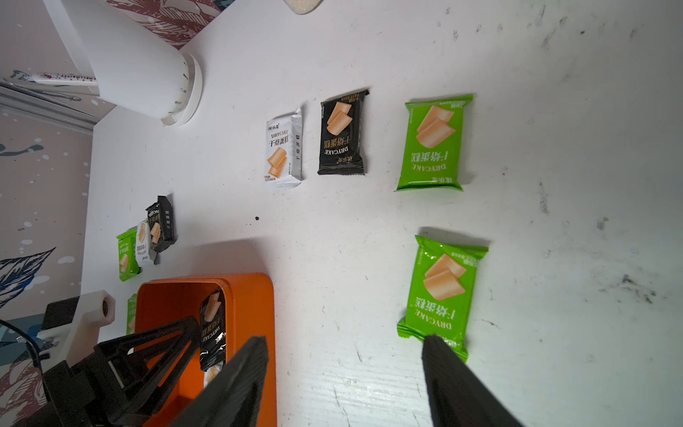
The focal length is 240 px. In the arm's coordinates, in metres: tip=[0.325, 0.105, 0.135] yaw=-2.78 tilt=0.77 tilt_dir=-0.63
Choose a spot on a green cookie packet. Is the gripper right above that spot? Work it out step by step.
Green cookie packet: at (441, 291)
Where the gripper would land: (409, 300)
Error right in the picture ≈ 0.025 m
Error up in the picture ≈ 0.008 m
Picture right, in the arm's axes = (cos(yaw), sin(yaw)) = (cos(-2.78), sin(-2.78)) = (-0.935, -0.354)
Picture up, in the arm's axes = (-sin(yaw), cos(yaw)) = (0.354, -0.935)
Move = error right × picture right + error up × picture up = 0.025 × (-0.935, -0.354) + 0.008 × (0.354, -0.935) = (-0.021, -0.016) m
Goal = tip + move = (0.325, 0.105) + (-0.021, -0.016) = (0.304, 0.089) m
Length of the move = √((-0.021)² + (-0.016)²) = 0.026 m
Lined up (within 0.02 m)? 0.026 ≥ 0.02, so no
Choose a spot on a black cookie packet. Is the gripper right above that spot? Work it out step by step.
Black cookie packet: at (213, 328)
Where the gripper would land: (409, 300)
Error right in the picture ≈ -0.212 m
Error up in the picture ≈ -0.044 m
Picture right, in the arm's axes = (cos(yaw), sin(yaw)) = (cos(-2.78), sin(-2.78)) = (-0.935, -0.354)
Picture up, in the arm's axes = (-sin(yaw), cos(yaw)) = (0.354, -0.935)
Move = error right × picture right + error up × picture up = -0.212 × (-0.935, -0.354) + (-0.044) × (0.354, -0.935) = (0.183, 0.116) m
Goal = tip + move = (0.325, 0.105) + (0.183, 0.116) = (0.508, 0.221) m
Length of the move = √(0.183² + 0.116²) = 0.217 m
Lined up (within 0.02 m)? 0.217 ≥ 0.02, so no
